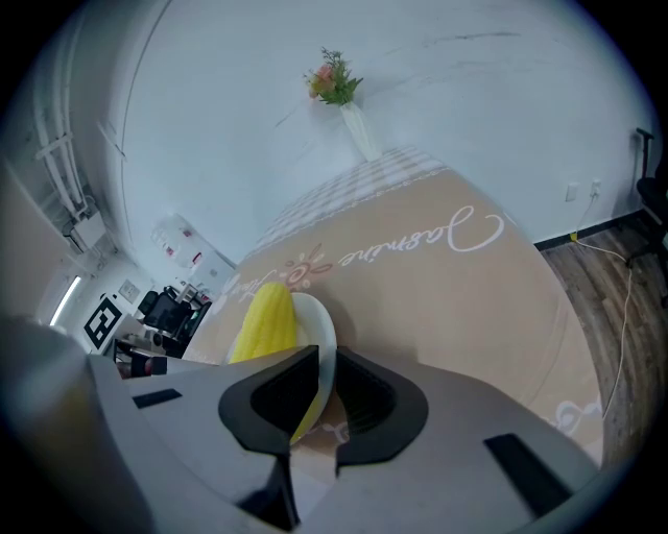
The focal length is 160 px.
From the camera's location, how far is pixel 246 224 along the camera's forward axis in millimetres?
949

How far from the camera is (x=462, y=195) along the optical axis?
150mm

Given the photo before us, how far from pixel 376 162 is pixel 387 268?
0.478m

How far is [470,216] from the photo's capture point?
12.6 centimetres

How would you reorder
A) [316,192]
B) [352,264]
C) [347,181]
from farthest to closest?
1. [316,192]
2. [347,181]
3. [352,264]

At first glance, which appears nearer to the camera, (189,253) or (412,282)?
(412,282)

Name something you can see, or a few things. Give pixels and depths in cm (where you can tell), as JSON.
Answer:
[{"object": "plate", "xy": [318, 330]}, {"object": "corn", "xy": [261, 320], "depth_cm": 12.5}]

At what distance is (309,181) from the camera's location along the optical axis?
660 millimetres

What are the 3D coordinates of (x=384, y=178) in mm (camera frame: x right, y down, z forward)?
(120, -197, 311)

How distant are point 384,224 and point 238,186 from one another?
88.1 centimetres

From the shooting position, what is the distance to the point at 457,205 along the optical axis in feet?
0.476

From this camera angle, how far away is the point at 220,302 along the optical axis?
0.354 m

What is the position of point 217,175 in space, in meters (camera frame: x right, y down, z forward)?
(-0.635, -0.520, 0.701)

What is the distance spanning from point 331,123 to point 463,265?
0.647 metres

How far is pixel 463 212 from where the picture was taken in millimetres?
134

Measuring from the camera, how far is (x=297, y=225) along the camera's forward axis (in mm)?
398

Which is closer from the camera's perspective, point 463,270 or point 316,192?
point 463,270

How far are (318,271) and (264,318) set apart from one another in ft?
0.322
